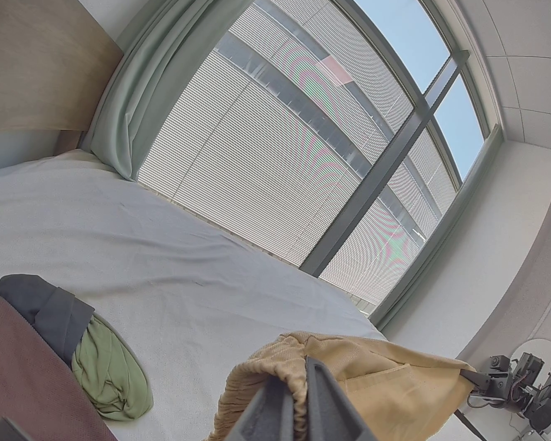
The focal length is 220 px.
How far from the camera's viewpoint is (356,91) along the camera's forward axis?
128.0 centimetres

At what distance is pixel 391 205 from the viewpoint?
1590mm

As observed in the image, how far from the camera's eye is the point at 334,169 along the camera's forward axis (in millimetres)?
1429

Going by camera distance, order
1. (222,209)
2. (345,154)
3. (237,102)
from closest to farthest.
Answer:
(237,102)
(222,209)
(345,154)

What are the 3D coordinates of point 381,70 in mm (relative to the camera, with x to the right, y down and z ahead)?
(722, -1107, 1280)

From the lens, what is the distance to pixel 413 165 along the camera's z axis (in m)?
1.559

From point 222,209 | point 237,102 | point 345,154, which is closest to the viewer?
point 237,102

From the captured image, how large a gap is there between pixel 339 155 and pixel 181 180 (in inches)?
39.54

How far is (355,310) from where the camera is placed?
1.305m

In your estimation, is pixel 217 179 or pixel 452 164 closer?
pixel 217 179

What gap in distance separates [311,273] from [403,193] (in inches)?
40.09

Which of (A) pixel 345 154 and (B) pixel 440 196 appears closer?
(A) pixel 345 154

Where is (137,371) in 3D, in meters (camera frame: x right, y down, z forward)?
(-0.197, 0.199, 0.223)

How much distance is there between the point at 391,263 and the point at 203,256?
1.704m

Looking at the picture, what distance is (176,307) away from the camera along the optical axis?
0.426 meters

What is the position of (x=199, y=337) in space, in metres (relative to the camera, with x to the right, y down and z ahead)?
(-0.161, 0.235, 0.390)

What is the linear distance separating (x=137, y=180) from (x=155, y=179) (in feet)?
0.310

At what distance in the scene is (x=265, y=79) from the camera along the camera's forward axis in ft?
3.592

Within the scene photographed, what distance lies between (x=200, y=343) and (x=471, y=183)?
249.3cm

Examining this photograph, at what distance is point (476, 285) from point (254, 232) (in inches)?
76.08

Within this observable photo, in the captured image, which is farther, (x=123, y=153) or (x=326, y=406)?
(x=123, y=153)

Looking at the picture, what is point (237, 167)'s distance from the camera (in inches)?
47.62

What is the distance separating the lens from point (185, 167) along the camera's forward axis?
110.9 centimetres
